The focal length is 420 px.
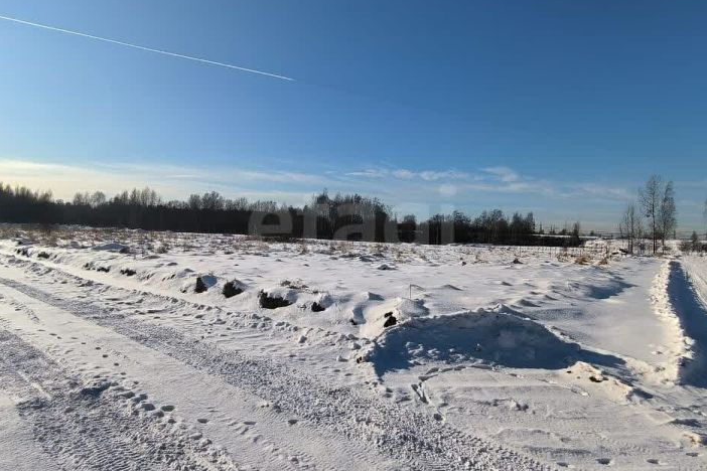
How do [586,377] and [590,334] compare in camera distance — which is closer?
[586,377]

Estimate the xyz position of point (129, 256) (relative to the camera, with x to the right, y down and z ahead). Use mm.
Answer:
(-8569, 798, 16095)

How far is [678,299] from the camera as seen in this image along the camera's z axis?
12.1m

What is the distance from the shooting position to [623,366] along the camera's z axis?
5.77 meters

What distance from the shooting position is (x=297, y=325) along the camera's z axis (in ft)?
24.5

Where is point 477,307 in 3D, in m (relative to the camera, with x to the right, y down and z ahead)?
(2.37, 1.37, 8.01)

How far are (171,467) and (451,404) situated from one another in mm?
2755

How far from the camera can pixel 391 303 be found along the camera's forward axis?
7.71 meters

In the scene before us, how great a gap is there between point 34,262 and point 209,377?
576 inches

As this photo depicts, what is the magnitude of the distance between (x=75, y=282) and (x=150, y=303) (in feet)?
13.9

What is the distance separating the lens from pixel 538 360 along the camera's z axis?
589 cm

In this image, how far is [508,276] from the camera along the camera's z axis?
1411 centimetres

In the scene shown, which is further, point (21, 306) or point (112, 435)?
point (21, 306)

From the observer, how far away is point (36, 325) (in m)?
7.11

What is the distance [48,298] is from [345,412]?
8615 millimetres

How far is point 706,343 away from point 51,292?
13.7 m

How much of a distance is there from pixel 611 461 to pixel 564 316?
5.55 metres

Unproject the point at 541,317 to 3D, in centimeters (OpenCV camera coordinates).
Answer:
(366, 160, 819)

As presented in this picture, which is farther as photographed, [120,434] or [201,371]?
[201,371]

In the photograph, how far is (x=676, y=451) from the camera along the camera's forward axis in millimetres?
3608

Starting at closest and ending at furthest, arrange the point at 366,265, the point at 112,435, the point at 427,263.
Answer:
the point at 112,435, the point at 366,265, the point at 427,263

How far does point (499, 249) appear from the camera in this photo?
44829mm

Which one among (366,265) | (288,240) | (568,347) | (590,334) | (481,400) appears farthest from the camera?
(288,240)
